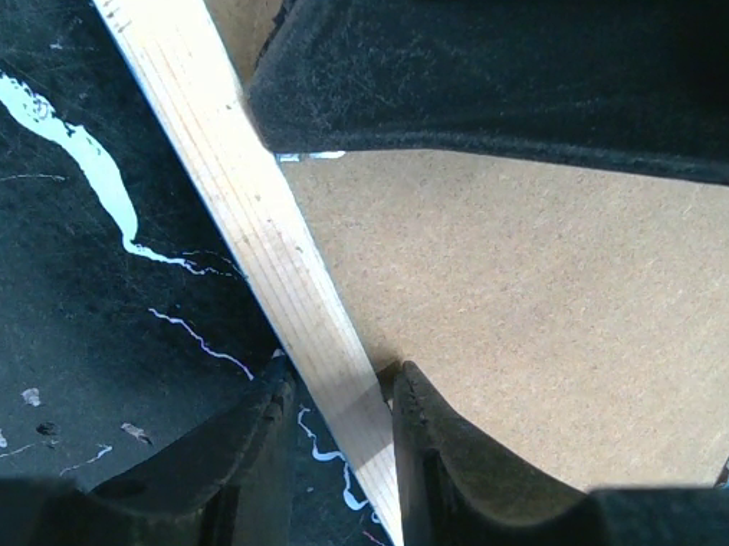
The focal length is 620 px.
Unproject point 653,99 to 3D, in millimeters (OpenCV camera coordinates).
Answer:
(36, -22, 79)

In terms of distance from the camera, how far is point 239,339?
5.56 inches

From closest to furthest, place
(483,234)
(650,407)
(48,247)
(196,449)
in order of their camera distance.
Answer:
(196,449) < (48,247) < (483,234) < (650,407)

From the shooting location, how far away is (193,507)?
59mm

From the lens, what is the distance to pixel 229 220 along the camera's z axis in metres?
0.108

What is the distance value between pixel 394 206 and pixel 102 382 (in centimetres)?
7.3

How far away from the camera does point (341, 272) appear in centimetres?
13.2

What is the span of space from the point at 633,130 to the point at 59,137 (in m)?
0.094

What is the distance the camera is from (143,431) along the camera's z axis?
141 millimetres

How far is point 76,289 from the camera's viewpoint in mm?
122

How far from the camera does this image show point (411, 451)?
3.86 inches

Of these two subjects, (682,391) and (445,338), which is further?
(682,391)

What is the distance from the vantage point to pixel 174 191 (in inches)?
4.80

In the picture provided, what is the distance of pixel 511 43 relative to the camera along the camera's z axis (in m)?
0.079

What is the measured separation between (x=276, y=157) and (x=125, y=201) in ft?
0.107

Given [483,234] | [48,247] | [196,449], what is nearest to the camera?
[196,449]

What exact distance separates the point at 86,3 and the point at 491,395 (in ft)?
0.424

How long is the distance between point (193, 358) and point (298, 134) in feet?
0.210

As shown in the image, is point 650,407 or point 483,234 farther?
point 650,407

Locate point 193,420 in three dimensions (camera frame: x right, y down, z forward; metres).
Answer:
(-0.041, 0.035, 0.145)

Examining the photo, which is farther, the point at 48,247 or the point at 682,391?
the point at 682,391

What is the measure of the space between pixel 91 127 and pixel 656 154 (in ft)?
0.303

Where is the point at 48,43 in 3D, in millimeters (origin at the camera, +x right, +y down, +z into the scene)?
(-53, -38, 104)
